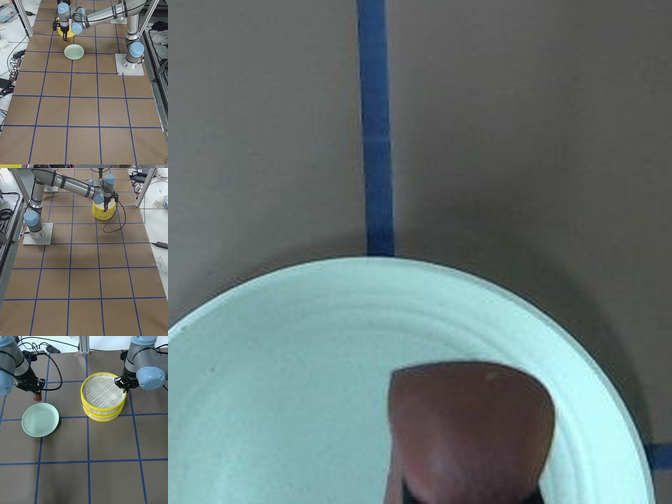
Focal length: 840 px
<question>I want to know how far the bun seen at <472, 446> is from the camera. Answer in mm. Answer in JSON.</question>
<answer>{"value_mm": 139}</answer>
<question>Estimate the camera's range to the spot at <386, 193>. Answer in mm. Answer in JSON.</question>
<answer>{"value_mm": 300}</answer>
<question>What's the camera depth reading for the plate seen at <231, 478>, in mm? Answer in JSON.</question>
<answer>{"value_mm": 309}</answer>
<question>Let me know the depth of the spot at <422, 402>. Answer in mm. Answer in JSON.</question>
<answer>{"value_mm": 145}</answer>
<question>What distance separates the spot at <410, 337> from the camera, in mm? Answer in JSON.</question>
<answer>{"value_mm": 305}</answer>
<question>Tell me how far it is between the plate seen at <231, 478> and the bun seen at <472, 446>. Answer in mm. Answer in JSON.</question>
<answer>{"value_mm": 193}</answer>
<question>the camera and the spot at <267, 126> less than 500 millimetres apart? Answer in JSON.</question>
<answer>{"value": true}</answer>
